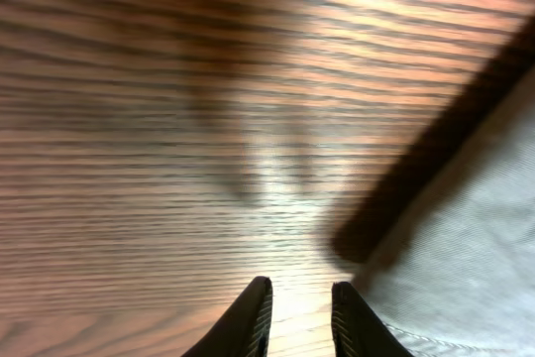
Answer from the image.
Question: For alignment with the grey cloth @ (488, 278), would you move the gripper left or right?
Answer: Right

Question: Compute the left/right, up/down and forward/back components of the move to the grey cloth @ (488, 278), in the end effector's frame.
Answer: 3.2 inches to the right / 1.0 inches down / 1.3 inches forward

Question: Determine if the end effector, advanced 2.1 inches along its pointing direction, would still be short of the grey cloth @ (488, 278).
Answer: No

